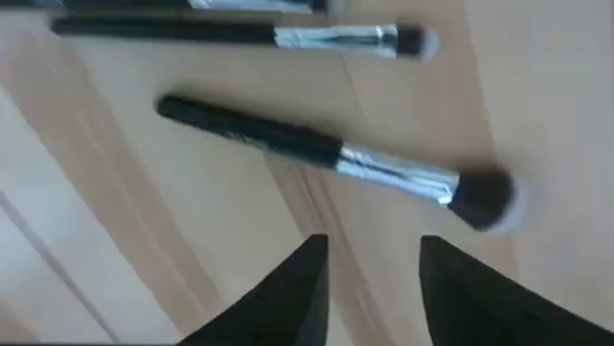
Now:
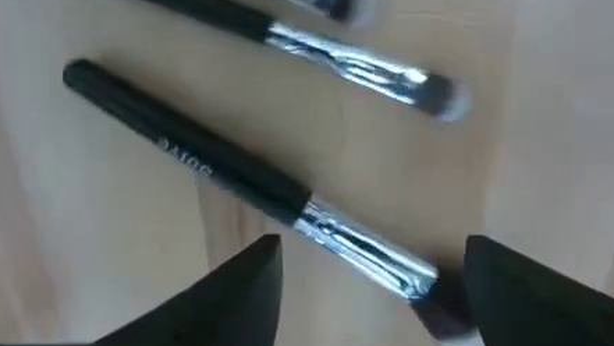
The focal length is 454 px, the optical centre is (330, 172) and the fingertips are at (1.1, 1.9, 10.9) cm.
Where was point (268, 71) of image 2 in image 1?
[288, 64]
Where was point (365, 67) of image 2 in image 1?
[351, 39]
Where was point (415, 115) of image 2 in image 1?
[403, 62]
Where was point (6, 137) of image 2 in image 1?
[143, 166]
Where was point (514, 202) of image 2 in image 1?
[510, 98]
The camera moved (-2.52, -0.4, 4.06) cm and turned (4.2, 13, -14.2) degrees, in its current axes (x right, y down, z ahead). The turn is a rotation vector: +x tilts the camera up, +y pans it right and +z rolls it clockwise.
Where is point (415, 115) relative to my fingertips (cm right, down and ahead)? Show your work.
Same point in image 1: (403, 62)
Lens distortion: small
With the camera's turn undone = (403, 62) rotated by (-4.2, -13, 14.2) degrees = (320, 106)
Disparity in x = 320 − 415 = -95 px
Pixels from centre = 320 − 330 = -10 px
Depth = (focal length × move right − pixels from centre × move ahead) / disparity = (454 × (-2.52) − (-10) × 4.06) / (-95) = (-1144.08 − (-40.6)) / (-95) = -1103.48 / (-95) = 11.6 cm
Right of the camera = (x − centre x) × depth / focal length = (415 − 330) × 11.6 / 454 = 2.2 cm
Down from the camera = (y − centre y) × depth / focal length = (115 − 172) × 11.6 / 454 = -1.5 cm
From the fingertips = (right, down, depth) − fingertips = (2.2, -1.5, 11.6) − (1.1, 1.9, 10.9) = (1.1, -3.4, 0.7) cm
Between the fingers? no
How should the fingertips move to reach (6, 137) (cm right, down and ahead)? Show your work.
Same point in image 1: (143, 166)
Lens distortion: small
With the camera's turn undone = (143, 166) rotated by (-4.2, -13, 14.2) degrees = (13, 135)
Disparity in x = 13 − 6 = 7 px, too small to triangulate
Depth by eye ≈ 13.5 cm
Right of the camera ≈ -9.8 cm
Down from the camera ≈ -1.1 cm
From the fingertips = (right, down, depth) − fingertips = (-9.8, -1.1, 13.5) − (1.1, 1.9, 10.9) = (-10.9, -3.0, 2.6) cm
Between the fingers? no
